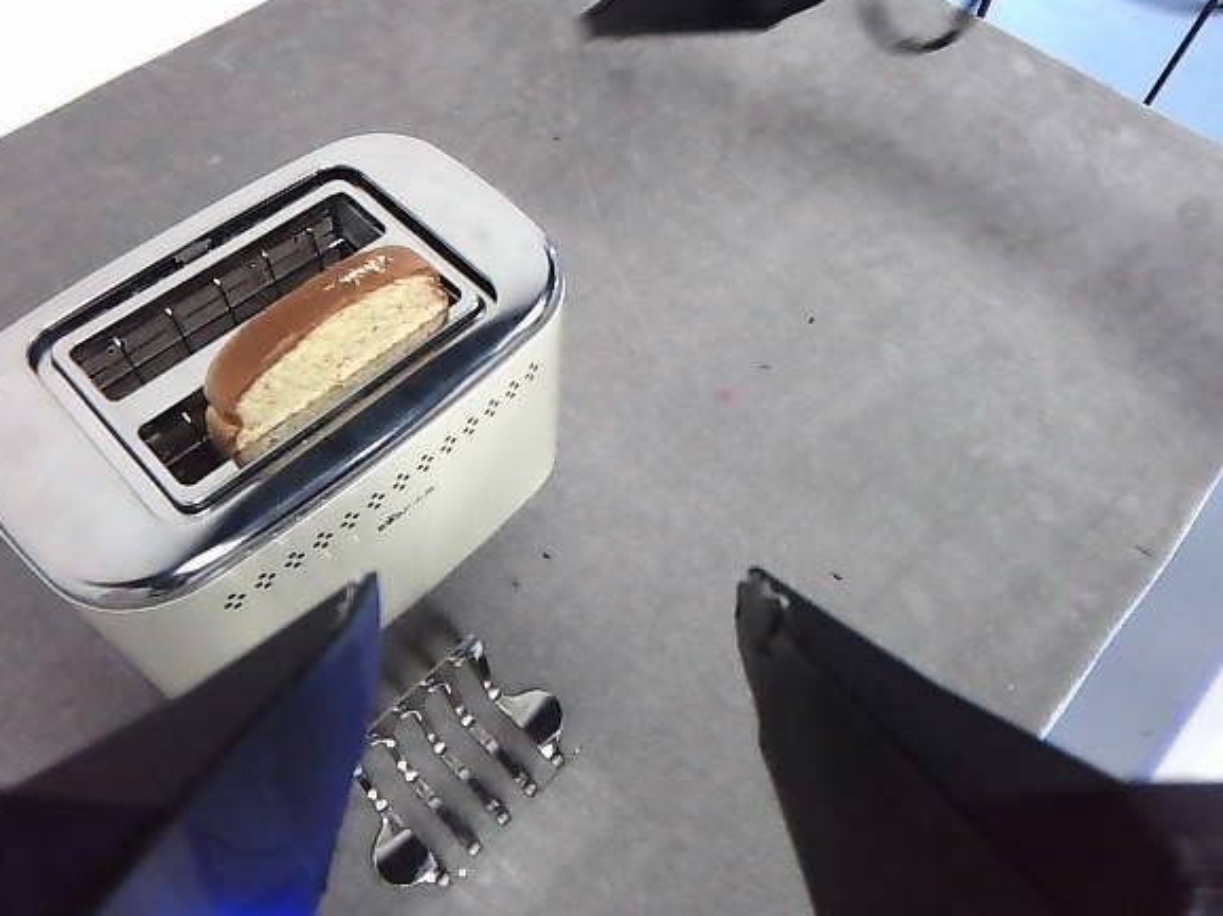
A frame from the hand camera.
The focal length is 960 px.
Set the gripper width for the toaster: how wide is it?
It's about 24.6 cm across.
